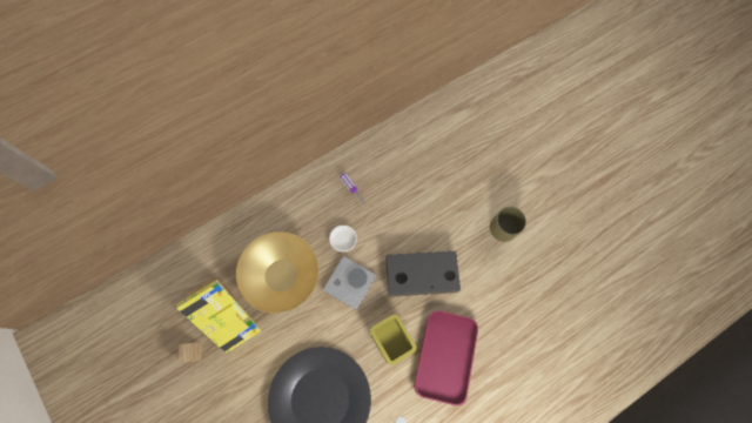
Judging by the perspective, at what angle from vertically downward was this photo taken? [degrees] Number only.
17
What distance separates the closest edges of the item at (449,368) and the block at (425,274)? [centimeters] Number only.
3.5
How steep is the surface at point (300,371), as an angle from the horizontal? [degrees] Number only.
18
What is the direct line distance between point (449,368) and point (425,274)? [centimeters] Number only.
18.5
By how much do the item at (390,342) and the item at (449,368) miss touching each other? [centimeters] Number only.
1.4
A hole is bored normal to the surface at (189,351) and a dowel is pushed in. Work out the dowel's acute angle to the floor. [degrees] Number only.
87
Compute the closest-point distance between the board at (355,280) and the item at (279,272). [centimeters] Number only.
3.0
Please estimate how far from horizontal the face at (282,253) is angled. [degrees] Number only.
38
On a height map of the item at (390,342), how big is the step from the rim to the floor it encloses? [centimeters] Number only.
4.1
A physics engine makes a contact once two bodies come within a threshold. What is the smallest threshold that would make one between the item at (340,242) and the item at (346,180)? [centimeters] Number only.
5.9
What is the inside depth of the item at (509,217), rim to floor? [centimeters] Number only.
5.5
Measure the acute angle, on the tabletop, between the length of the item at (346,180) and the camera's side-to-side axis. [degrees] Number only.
53
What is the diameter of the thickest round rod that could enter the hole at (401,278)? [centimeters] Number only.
2.4
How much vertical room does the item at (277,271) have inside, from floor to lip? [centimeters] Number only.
4.6
